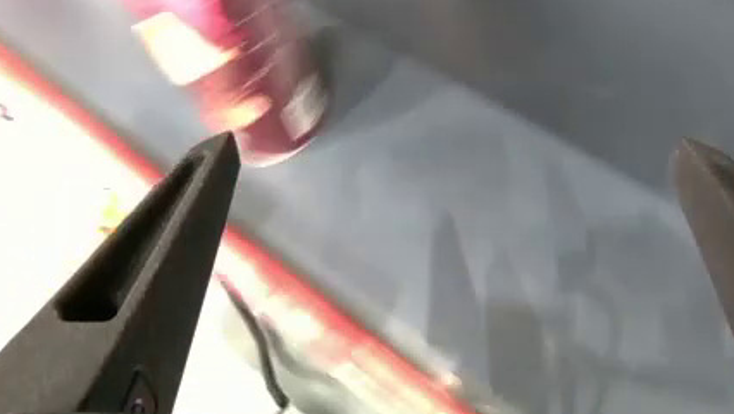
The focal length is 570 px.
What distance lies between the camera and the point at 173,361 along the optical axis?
0.323 feet

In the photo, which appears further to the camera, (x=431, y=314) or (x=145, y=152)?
(x=145, y=152)

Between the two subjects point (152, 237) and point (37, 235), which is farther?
point (37, 235)

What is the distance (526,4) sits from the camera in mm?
358

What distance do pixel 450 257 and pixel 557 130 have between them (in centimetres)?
10.0

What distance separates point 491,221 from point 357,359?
102 mm

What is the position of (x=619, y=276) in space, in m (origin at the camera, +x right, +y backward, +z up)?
(0.131, -0.283, -0.036)

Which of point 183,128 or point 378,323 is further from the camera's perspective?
point 183,128

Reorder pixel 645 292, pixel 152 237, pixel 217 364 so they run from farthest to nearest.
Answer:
pixel 217 364, pixel 645 292, pixel 152 237

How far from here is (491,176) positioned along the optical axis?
12.49 inches

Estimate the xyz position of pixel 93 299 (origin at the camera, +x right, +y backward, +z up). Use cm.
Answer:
(-4.1, -9.1, -1.4)

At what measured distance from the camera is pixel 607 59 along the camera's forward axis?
0.332 metres

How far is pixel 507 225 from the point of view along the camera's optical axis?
0.305 m

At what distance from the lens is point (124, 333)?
8.3 cm

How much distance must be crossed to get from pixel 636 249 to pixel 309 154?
0.192 metres

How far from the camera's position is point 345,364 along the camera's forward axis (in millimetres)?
304

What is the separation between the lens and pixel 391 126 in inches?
13.42

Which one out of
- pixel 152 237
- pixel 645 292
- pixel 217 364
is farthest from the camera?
pixel 217 364

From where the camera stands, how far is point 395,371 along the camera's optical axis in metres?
0.292

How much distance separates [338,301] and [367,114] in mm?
115

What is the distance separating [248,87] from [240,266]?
0.110 metres

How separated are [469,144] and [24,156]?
0.944 ft

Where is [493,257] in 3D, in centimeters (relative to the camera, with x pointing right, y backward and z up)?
(6.8, -30.0, -2.7)
